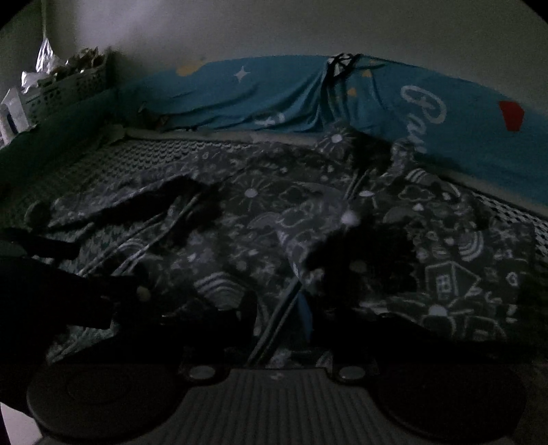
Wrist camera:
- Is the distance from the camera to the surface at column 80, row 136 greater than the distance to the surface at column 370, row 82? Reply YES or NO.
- YES
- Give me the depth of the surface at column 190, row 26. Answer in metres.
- 0.491m
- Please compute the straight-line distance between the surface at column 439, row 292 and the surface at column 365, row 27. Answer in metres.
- 0.492m
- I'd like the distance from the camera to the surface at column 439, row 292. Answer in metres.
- 0.179m
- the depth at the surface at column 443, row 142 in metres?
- 0.346m
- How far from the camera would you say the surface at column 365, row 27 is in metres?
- 0.352m
